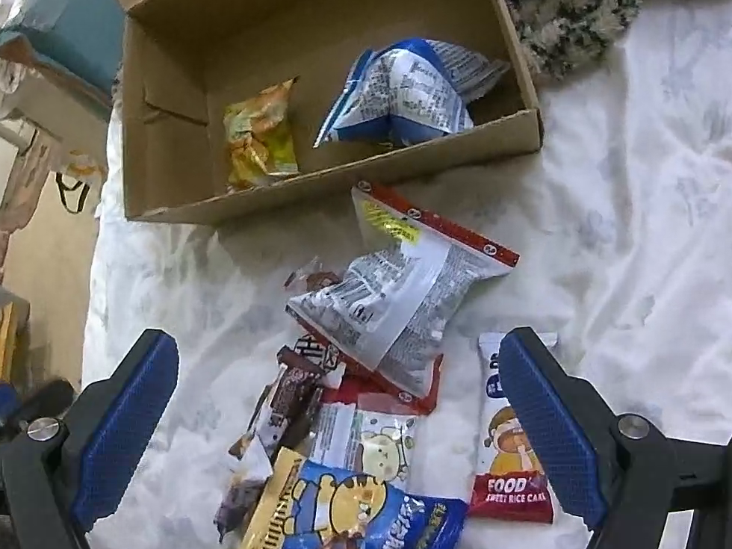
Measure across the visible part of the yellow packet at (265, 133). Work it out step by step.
True size: about 5.2 cm
Opposite edges: (225, 134), (291, 133)
Apparent size = sqrt((291 - 225)^2 + (134 - 133)^2) = 66 px
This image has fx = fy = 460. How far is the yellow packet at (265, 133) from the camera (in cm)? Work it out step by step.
Distance from the camera = focal length * true size / apparent size = 460 * 5.2 / 66 = 36.2 cm
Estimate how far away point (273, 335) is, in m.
0.315
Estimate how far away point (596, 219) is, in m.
0.234
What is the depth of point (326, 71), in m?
0.366
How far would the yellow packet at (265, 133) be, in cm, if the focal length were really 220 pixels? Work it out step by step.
Distance from the camera = focal length * true size / apparent size = 220 * 5.2 / 66 = 17.3 cm
